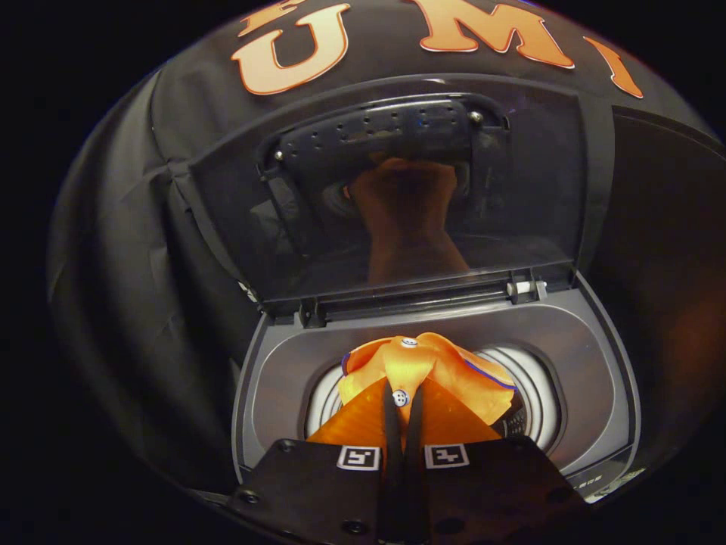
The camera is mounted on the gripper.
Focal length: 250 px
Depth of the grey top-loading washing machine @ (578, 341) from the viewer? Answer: 5.8 inches
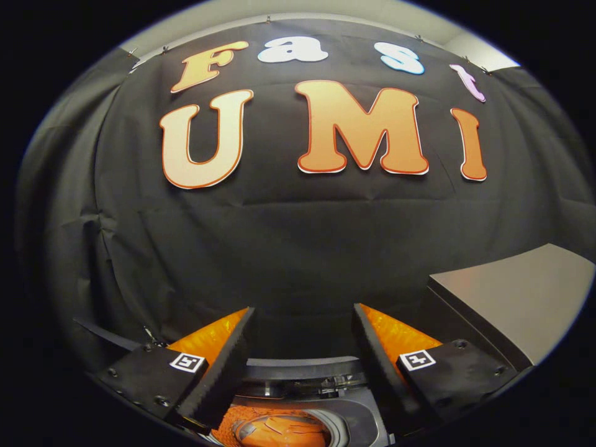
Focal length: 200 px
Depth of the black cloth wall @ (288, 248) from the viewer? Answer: 20.6 inches
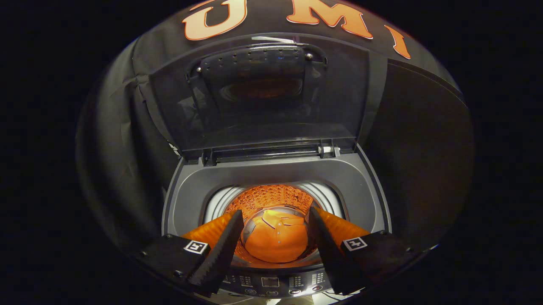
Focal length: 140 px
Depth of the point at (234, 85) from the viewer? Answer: 6.1 inches
